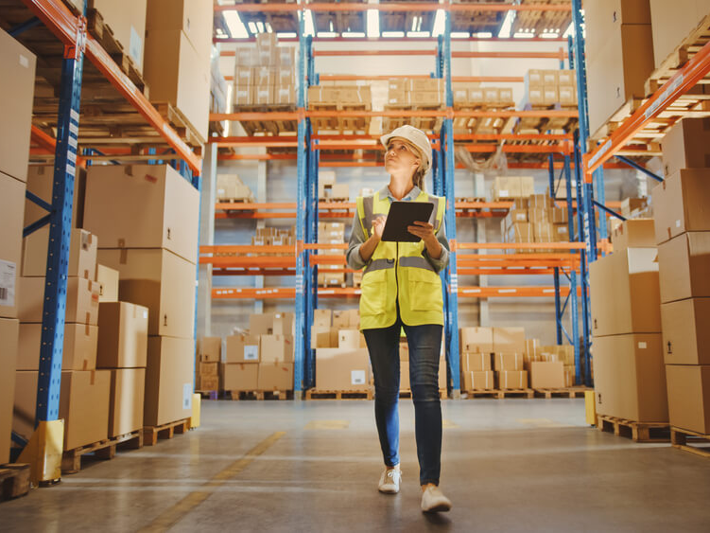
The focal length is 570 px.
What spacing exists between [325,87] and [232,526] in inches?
380

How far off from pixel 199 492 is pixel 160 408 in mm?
2102

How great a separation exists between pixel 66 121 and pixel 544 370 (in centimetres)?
865

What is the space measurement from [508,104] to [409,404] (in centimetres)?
607

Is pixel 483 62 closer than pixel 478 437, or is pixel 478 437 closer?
pixel 478 437

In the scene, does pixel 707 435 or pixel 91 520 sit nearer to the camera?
pixel 91 520

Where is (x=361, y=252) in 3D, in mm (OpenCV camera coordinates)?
(32, -64, 2559)

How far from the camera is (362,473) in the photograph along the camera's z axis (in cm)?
330

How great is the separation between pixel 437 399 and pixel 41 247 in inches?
113

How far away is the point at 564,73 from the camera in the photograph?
1064cm

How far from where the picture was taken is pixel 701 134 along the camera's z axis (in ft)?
13.4

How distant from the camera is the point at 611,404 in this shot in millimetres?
4997

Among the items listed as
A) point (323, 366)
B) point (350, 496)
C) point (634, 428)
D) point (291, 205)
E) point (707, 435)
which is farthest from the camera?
point (291, 205)

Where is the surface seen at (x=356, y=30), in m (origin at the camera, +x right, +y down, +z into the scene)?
(0.06, -6.04, 14.52)

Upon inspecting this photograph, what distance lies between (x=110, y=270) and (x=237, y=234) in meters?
10.0

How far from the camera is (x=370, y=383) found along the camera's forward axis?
10.0m

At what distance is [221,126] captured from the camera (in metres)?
12.3

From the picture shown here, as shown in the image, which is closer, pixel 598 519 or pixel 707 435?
pixel 598 519

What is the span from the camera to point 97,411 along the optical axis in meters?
3.81

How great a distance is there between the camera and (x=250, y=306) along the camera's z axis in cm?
1395

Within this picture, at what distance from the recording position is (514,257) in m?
11.5

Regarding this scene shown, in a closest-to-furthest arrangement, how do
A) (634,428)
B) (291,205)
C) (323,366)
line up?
(634,428)
(323,366)
(291,205)

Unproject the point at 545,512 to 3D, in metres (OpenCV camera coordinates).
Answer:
(0.81, 1.05, 2.38)
